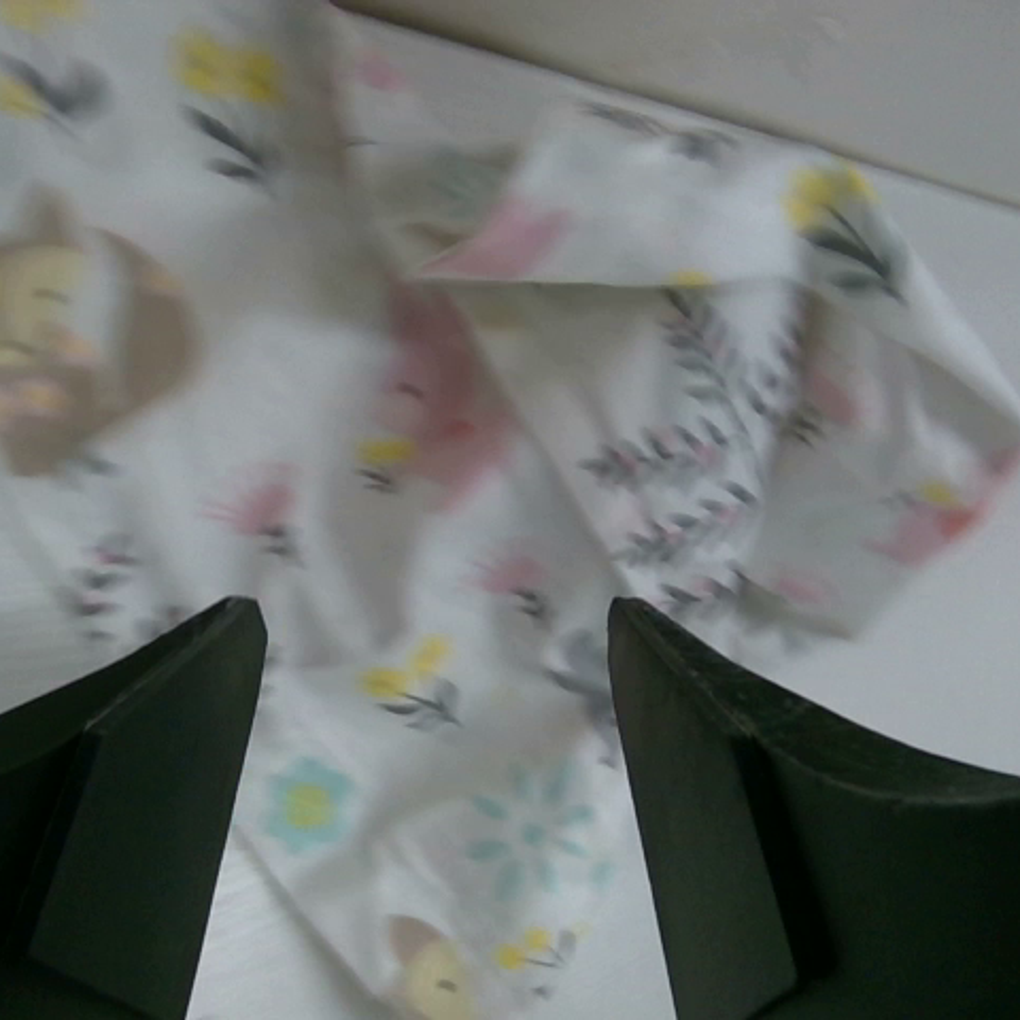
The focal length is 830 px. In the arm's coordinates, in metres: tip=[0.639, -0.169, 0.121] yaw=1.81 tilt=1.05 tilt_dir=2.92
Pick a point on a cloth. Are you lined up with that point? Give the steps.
Cloth: pixel (283, 349)
Where the gripper would land if it went straight down: (241, 585)
Offset right in the image ≈ 0.011 m
Offset up in the image ≈ 0.063 m
Image right, in the arm's axes = (cos(yaw), sin(yaw)) = (cos(1.81), sin(1.81)) = (-0.237, 0.972)
Image up, in the arm's axes = (-sin(yaw), cos(yaw)) = (-0.972, -0.237)
Move = offset right × image right + offset up × image up = 0.011 × (-0.237, 0.972) + 0.063 × (-0.972, -0.237) = (-0.064, -0.004) m
New position = tip + move = (0.639, -0.169) + (-0.064, -0.004) = (0.575, -0.173) m
Length of the move = √((-0.064)² + (-0.004)²) = 0.064 m
Lined up (within 0.02 m)? 0.064 ≥ 0.02, so no
